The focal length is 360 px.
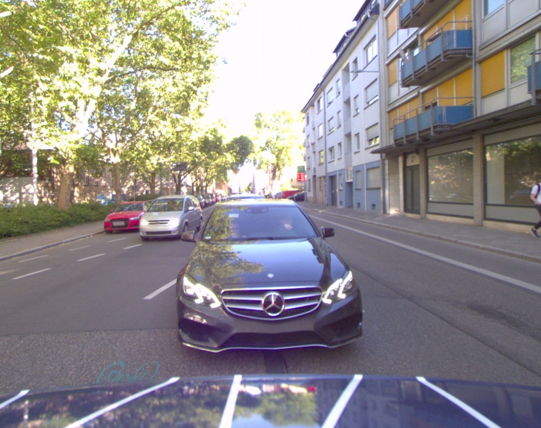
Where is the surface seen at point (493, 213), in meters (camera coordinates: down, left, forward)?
(-0.07, -7.71, 13.28)

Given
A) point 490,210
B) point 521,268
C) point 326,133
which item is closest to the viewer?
point 521,268

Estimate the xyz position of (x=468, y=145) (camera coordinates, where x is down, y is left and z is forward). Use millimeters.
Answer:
(-2660, -7502, 14389)

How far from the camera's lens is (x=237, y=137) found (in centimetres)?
5039

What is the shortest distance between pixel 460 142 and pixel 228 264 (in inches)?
552

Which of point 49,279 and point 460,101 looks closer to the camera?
point 49,279

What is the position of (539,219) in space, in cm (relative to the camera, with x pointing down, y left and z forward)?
(12, -725, 1047)

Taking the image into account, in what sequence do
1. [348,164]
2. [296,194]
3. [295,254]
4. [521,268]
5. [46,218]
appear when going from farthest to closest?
[296,194] → [348,164] → [46,218] → [521,268] → [295,254]

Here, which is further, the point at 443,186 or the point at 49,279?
the point at 443,186

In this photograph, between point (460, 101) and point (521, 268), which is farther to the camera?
point (460, 101)

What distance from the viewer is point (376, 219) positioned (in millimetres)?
19791

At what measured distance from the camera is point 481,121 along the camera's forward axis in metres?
12.0

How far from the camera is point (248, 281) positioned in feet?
11.2

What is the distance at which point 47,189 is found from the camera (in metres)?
41.6

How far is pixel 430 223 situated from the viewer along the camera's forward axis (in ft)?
54.4

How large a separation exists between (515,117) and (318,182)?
103 ft

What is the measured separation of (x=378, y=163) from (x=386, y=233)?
31.1ft

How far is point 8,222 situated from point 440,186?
62.4 ft

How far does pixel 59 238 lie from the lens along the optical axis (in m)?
14.3

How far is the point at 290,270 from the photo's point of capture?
3.75 metres

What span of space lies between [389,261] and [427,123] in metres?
7.88

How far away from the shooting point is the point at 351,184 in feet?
101

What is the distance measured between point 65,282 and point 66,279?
0.33m
